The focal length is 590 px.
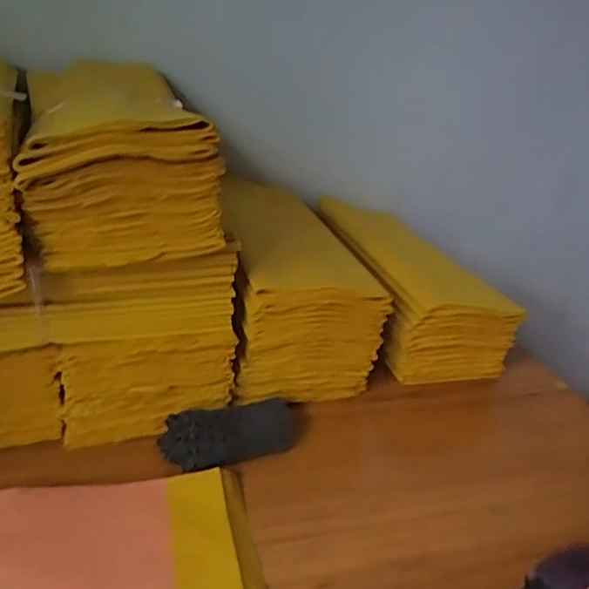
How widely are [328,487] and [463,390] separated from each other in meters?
0.21

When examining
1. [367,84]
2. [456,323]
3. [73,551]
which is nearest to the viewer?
[73,551]

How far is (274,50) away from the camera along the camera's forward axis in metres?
0.50

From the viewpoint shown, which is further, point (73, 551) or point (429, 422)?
point (429, 422)

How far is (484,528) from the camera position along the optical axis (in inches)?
17.83

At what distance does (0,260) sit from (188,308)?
155 mm

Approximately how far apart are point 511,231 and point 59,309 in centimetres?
67.6

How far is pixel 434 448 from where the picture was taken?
53.9cm

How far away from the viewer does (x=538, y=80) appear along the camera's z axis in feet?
1.66

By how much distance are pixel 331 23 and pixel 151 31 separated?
1.154ft

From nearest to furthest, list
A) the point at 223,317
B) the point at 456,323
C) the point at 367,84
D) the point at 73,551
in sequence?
1. the point at 73,551
2. the point at 367,84
3. the point at 223,317
4. the point at 456,323

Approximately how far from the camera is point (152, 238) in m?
0.44

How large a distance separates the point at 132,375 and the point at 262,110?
0.31 m

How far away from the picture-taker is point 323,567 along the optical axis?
1.339ft

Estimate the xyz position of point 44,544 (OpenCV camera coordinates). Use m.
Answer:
(-0.165, 0.165, 0.392)

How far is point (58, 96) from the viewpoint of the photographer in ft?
1.78

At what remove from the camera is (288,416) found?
54.1cm

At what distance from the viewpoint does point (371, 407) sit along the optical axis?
57.9 cm

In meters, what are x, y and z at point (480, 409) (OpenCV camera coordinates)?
(0.186, 0.116, 0.595)

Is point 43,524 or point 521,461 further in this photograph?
point 521,461

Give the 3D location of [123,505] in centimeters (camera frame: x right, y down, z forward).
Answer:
(-12.3, 15.2, 42.8)

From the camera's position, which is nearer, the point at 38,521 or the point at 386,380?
the point at 38,521

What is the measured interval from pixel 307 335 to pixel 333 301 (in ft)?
0.14
